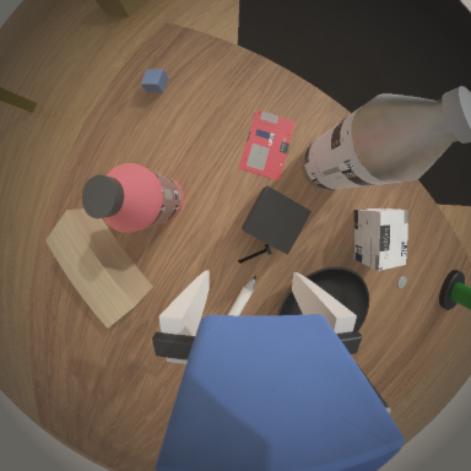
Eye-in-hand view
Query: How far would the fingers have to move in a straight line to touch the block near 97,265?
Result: It measures 17.7 centimeters.
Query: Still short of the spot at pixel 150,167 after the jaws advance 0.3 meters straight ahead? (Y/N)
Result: N.
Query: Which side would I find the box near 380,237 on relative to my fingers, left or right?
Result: Pretty sure it's right.
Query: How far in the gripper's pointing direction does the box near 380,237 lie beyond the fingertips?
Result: The box near 380,237: 5.8 centimeters.
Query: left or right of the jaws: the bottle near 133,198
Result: I'd say left.
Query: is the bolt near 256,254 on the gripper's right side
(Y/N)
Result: Y.
